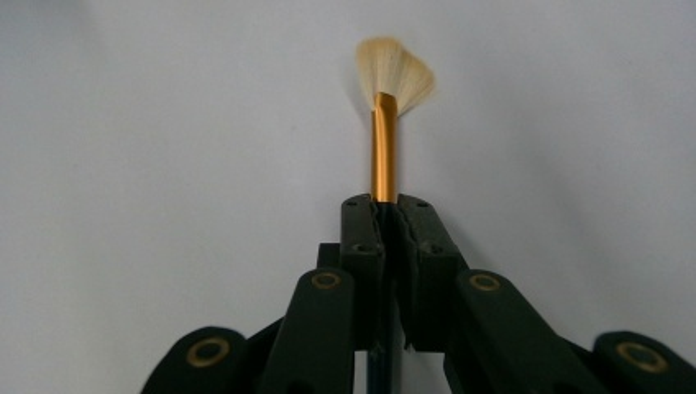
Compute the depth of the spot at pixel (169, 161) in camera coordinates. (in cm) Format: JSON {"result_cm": 12.2}
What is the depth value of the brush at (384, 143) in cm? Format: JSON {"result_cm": 10.6}
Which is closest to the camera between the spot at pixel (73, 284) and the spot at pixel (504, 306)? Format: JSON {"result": "spot at pixel (504, 306)"}
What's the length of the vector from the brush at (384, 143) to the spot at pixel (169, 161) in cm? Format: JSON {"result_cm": 7.4}
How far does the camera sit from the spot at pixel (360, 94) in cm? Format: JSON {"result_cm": 11.4}
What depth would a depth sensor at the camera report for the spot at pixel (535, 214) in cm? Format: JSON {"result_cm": 10.5}
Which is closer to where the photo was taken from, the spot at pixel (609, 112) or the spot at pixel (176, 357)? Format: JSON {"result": "spot at pixel (176, 357)"}
